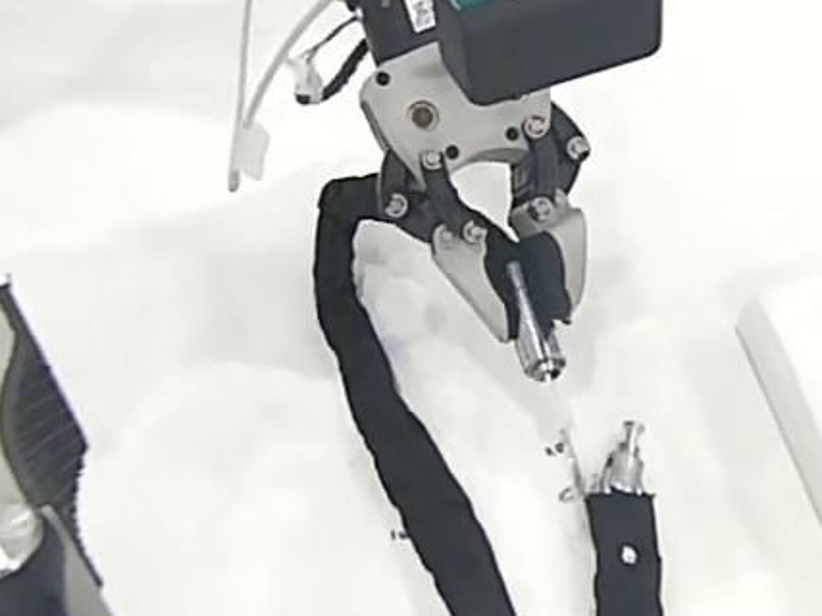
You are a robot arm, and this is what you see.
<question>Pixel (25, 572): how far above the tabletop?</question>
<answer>0.359 m</answer>
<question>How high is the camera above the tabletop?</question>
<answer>0.439 m</answer>
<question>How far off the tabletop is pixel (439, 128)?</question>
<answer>0.147 m</answer>
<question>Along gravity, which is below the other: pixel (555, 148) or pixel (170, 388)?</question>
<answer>pixel (170, 388)</answer>
